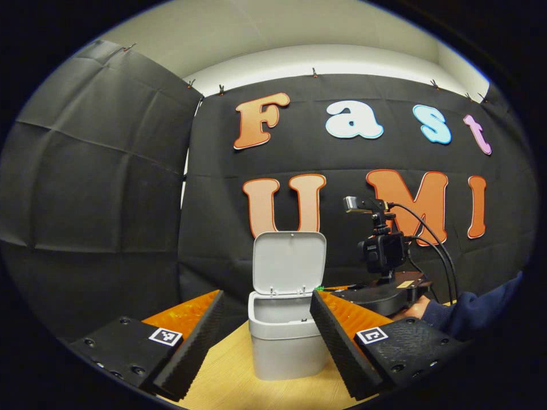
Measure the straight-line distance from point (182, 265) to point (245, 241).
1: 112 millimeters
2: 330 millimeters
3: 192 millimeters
2
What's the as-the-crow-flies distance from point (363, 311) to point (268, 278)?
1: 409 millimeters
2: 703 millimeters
1
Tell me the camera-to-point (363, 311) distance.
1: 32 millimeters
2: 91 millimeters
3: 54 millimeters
2
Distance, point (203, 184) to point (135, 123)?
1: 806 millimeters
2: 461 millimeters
2
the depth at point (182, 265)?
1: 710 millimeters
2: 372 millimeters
1
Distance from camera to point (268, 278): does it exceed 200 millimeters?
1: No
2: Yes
2
